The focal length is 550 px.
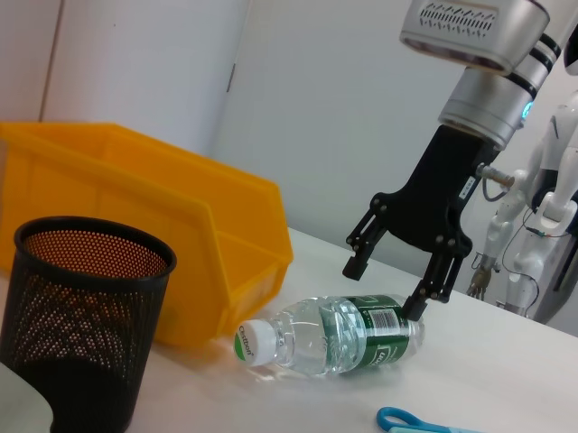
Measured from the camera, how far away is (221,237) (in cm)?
51.3

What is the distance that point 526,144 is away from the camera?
2384 millimetres

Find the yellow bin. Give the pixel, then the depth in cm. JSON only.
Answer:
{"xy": [136, 207], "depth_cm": 38.8}

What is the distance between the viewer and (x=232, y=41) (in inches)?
32.45

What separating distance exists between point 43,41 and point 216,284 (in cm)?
25.6

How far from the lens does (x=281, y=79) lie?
2.773 feet

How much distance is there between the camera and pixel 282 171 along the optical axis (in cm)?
87.2

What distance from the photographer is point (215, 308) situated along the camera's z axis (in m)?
0.38

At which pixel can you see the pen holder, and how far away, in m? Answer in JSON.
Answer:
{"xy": [81, 316], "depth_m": 0.271}

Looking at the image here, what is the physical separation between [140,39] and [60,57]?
0.13m

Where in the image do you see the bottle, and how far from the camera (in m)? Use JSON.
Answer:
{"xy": [329, 336], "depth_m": 0.417}

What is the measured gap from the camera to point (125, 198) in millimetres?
391

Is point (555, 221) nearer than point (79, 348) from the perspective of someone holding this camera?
No

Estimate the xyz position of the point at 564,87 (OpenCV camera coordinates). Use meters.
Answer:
(1.156, -0.540, 2.286)

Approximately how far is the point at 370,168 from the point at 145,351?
0.58 meters

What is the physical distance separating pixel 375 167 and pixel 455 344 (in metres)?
0.32

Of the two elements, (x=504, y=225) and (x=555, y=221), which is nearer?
(x=555, y=221)

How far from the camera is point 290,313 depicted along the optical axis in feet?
1.38

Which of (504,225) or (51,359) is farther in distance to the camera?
(504,225)

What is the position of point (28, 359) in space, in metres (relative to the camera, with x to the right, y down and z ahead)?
(-0.126, 0.070, 0.276)
